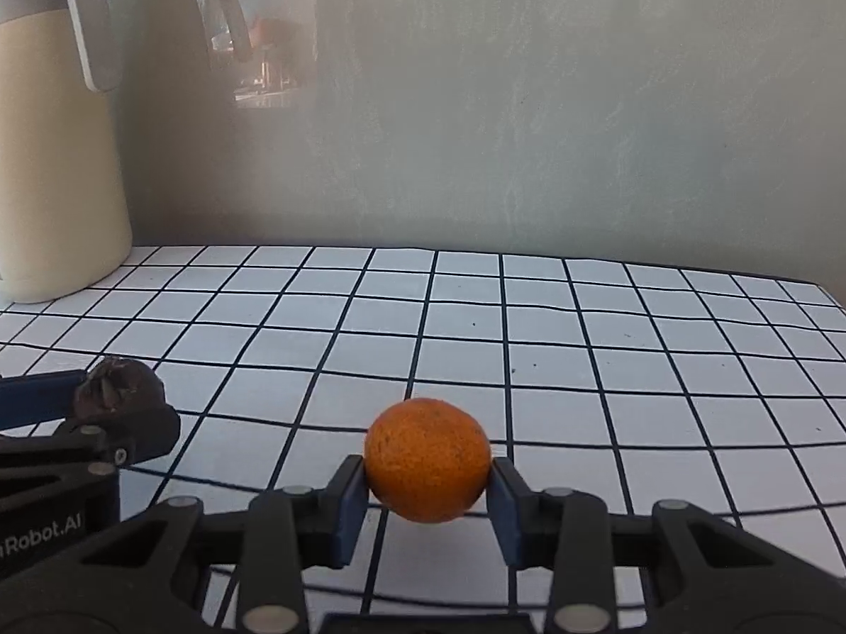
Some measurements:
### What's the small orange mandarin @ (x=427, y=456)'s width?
about 34 millimetres

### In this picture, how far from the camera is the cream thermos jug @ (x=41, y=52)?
about 253 millimetres

